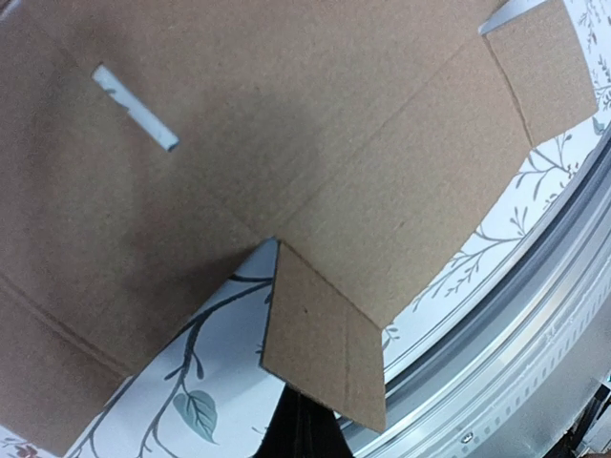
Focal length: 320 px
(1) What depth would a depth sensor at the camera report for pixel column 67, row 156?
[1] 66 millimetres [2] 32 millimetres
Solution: 1
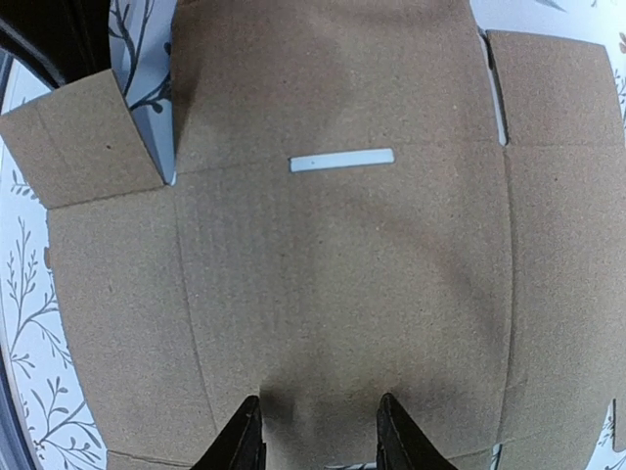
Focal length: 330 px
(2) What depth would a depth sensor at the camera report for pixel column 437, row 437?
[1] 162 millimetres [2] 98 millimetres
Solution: 2
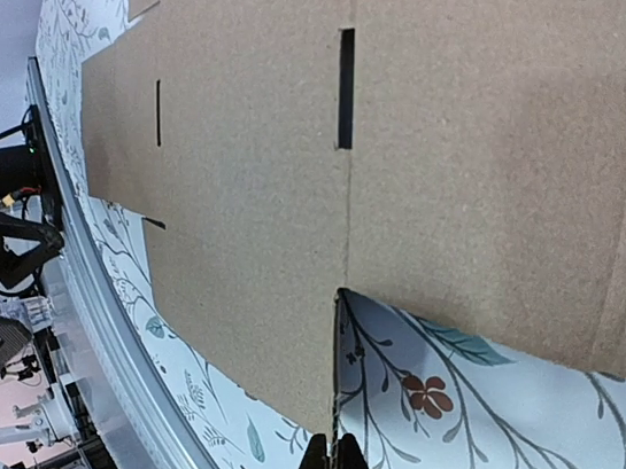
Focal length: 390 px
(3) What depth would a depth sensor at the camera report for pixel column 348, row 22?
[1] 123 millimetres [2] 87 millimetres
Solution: 2
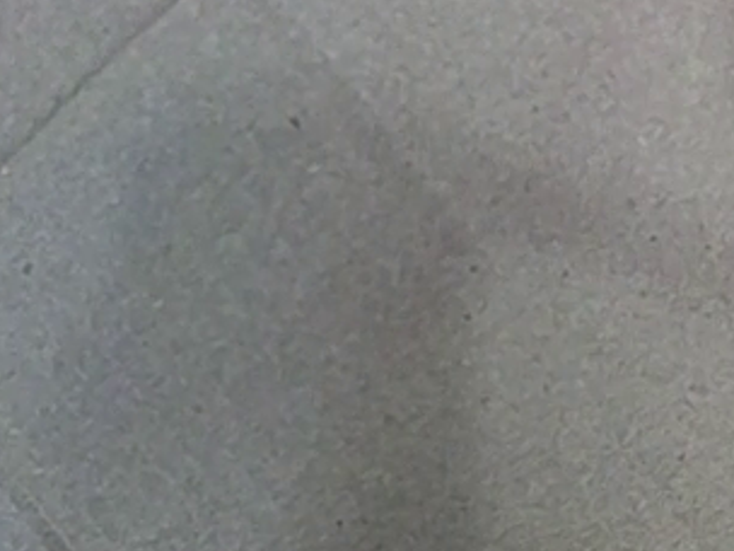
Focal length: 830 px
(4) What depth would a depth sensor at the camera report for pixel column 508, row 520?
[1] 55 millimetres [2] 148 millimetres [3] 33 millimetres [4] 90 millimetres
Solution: 4
